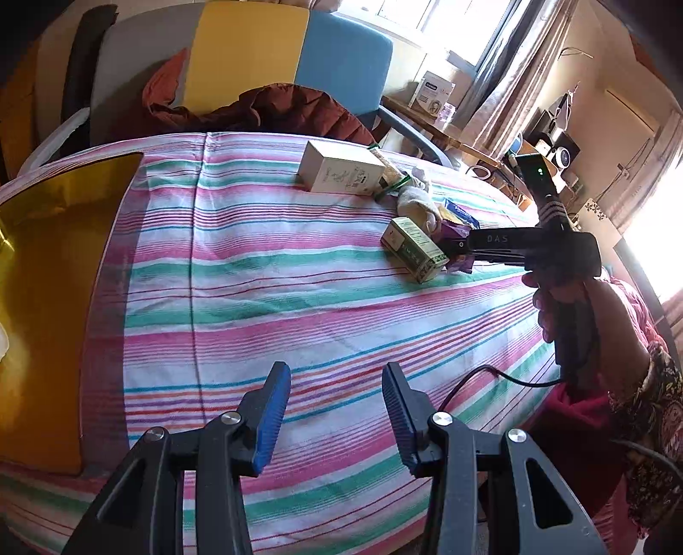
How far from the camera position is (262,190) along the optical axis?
0.905 feet

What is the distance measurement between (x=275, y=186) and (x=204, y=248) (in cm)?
12.8

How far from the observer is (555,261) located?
0.507 feet

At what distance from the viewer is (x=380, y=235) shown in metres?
0.297

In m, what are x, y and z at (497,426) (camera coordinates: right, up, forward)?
(0.151, -0.120, 0.188)

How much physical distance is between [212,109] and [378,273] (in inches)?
33.98

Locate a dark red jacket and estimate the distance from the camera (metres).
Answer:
(282, 111), 0.493 metres

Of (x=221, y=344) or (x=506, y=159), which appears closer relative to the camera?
(x=221, y=344)

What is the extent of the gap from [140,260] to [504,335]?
0.385 m

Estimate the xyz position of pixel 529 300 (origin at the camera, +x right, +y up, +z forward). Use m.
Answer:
(0.315, -0.005, 0.342)

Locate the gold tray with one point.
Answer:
[47,273]

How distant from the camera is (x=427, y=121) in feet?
3.033

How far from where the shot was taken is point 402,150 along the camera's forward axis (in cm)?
151.1

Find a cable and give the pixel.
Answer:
[486,367]

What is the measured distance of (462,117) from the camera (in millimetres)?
1281

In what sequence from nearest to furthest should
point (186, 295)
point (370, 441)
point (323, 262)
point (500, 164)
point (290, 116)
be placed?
point (370, 441), point (186, 295), point (323, 262), point (290, 116), point (500, 164)

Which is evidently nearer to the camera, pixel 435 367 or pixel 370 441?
pixel 370 441

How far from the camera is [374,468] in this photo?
14.3 centimetres

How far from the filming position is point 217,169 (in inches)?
11.11

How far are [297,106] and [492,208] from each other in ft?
1.752
